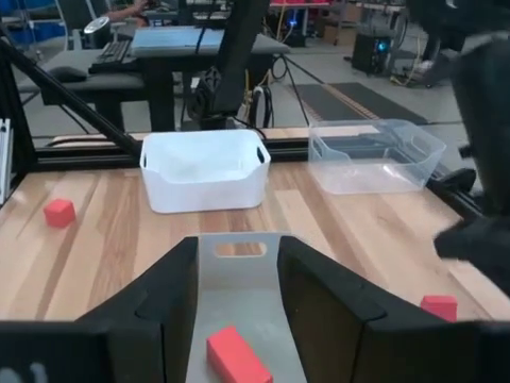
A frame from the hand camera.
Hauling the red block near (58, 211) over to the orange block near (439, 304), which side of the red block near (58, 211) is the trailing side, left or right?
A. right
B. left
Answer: B
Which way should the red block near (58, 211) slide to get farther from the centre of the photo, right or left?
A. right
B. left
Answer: B
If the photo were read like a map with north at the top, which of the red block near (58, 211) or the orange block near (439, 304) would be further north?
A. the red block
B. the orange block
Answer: A
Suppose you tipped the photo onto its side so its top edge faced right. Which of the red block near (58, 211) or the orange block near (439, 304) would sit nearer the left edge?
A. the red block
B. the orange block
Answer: B
